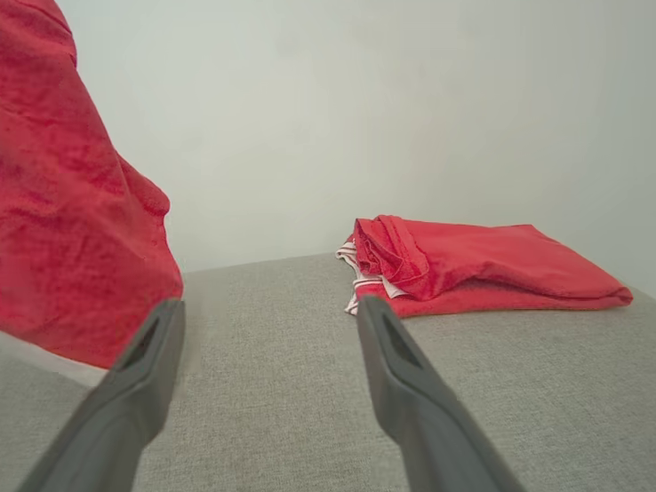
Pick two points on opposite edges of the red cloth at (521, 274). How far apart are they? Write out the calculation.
Real size ≈ 21.2 cm
Endpoints: (356, 263), (617, 281)
Size in pixels = √((617 − 356)² + (281 − 263)²) = 262 px
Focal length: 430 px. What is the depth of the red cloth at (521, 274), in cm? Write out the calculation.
Depth = focal length × real size / size in pixels = 430 × 21.2 / 262 = 34.8 cm
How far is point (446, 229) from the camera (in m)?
0.420
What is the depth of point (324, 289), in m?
0.403
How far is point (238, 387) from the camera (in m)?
0.288
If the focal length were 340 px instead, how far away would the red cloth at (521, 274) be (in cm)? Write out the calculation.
Depth = focal length × real size / size in pixels = 340 × 21.2 / 262 = 27.5 cm
